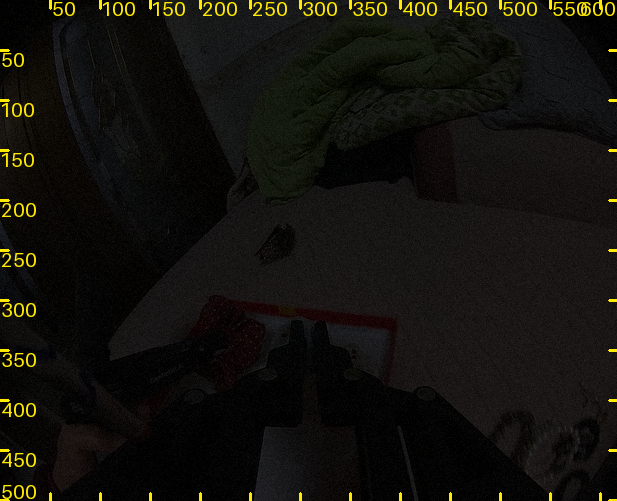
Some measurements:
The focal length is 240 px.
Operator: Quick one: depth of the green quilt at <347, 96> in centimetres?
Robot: approximately 48.9 centimetres
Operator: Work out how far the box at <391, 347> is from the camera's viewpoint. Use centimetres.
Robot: approximately 21.8 centimetres
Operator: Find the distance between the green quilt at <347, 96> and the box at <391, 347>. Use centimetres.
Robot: approximately 58.5 centimetres
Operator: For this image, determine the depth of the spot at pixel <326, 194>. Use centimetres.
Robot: approximately 54.7 centimetres
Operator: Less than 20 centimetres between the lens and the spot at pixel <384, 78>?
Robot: no
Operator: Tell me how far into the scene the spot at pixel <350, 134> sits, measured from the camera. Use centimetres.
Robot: approximately 49.3 centimetres
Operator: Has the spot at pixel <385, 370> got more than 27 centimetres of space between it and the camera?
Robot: no
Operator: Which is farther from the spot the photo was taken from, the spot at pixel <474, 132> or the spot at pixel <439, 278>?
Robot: the spot at pixel <474, 132>
